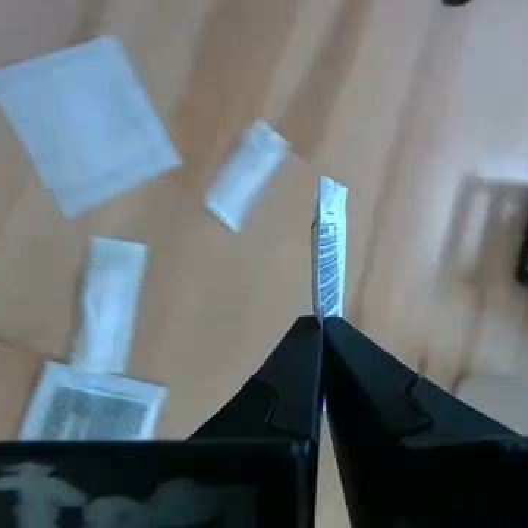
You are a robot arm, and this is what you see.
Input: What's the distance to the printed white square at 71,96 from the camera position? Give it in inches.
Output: 8.2 in
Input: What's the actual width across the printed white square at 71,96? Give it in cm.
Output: 6.0 cm
